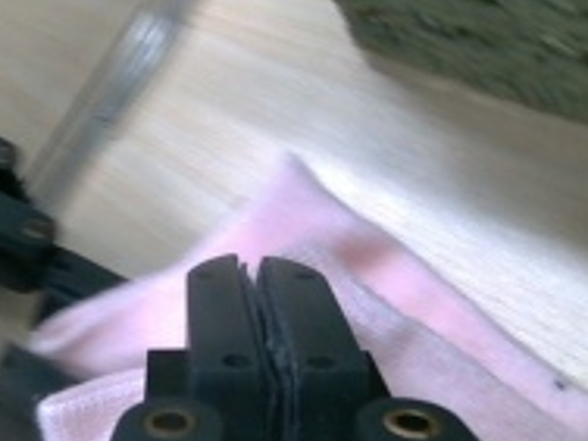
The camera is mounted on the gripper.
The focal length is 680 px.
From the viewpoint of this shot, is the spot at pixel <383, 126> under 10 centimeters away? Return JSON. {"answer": false}
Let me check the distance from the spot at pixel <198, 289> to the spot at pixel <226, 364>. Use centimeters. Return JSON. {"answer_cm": 1.9}
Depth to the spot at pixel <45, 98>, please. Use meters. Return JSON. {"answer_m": 0.220}
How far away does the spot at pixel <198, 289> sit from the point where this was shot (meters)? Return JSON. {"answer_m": 0.095}
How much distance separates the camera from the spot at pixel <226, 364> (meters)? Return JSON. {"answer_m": 0.078}
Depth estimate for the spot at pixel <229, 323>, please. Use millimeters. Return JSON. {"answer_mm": 86}
